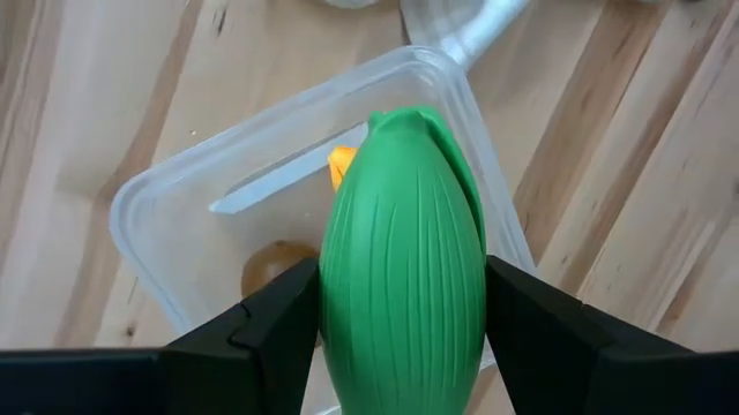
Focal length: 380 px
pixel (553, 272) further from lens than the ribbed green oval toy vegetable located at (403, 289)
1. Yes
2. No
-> 1. Yes
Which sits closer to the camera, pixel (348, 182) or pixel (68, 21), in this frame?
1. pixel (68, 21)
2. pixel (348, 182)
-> 2. pixel (348, 182)
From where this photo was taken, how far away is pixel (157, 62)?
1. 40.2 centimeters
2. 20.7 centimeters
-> 2. 20.7 centimeters
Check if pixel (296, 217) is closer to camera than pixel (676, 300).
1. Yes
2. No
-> 1. Yes
